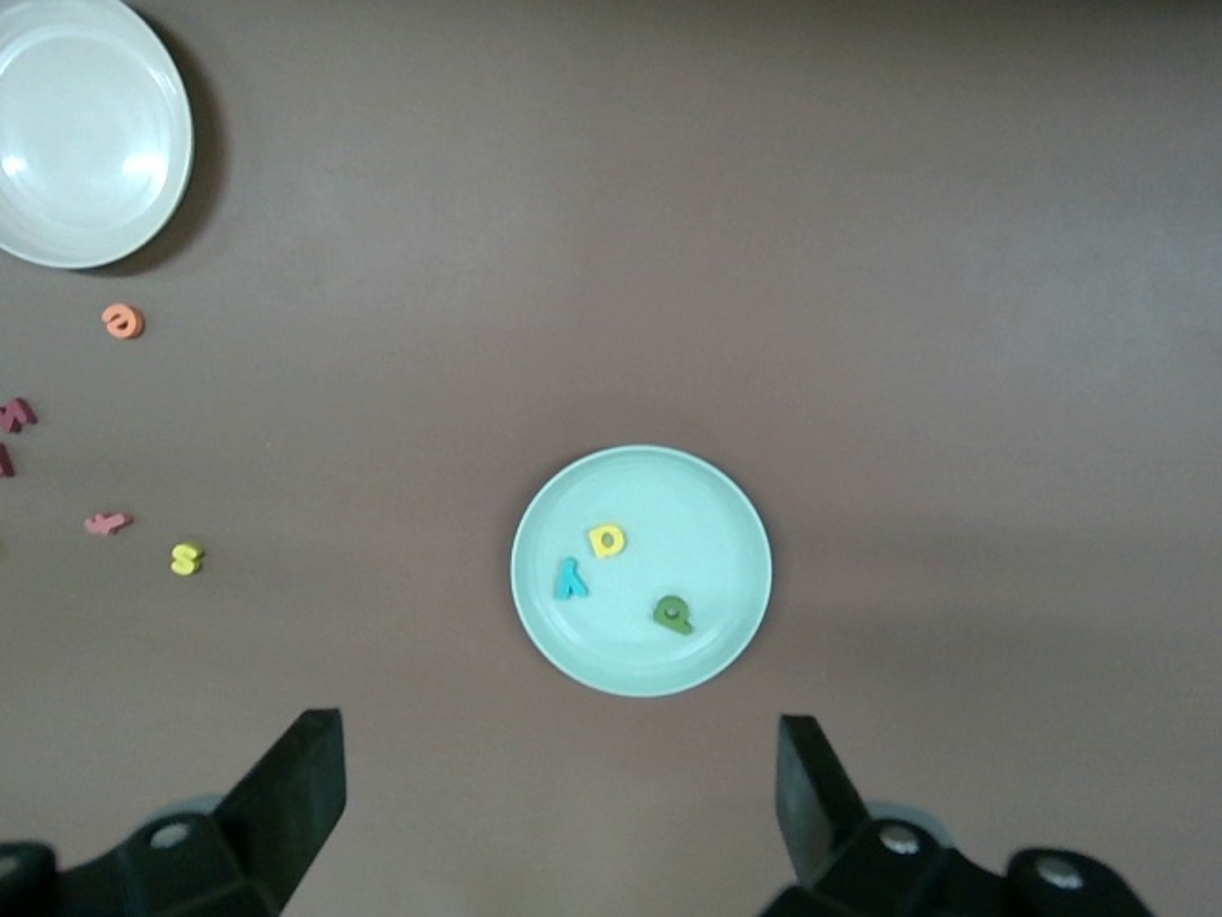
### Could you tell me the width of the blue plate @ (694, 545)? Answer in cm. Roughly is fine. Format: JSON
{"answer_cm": 20}

